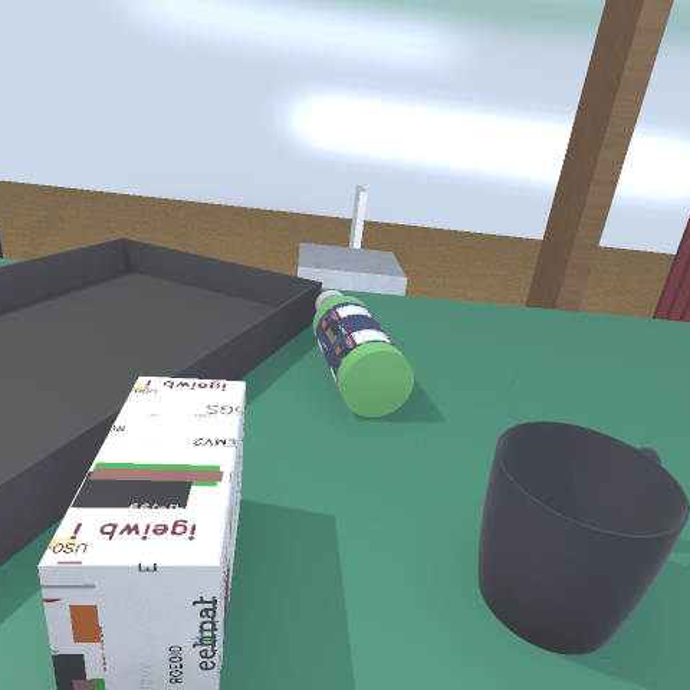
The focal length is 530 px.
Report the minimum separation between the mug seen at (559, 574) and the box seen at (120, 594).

10.9cm

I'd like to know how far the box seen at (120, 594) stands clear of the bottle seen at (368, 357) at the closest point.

10.6cm

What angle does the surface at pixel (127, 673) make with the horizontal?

90°

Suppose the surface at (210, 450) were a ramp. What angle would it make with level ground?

0°

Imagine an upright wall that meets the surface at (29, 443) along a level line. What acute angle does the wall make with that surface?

90°

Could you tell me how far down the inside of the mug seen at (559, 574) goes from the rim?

7.0cm

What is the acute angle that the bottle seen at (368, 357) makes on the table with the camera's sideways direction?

77°

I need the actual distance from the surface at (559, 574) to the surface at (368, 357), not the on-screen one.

19.0cm

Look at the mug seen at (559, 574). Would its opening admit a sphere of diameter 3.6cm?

yes

